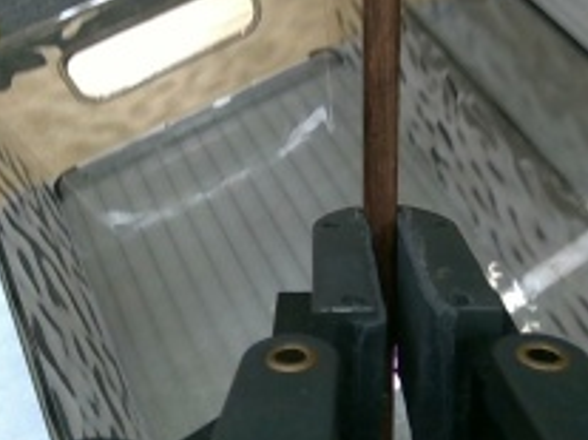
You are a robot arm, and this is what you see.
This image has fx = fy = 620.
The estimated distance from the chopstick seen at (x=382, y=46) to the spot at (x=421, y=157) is 17.6 centimeters.
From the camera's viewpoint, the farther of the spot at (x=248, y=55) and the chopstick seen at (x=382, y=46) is the spot at (x=248, y=55).
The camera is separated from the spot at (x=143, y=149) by 29.0 centimeters.
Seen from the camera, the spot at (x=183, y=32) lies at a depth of 25.9 centimeters.
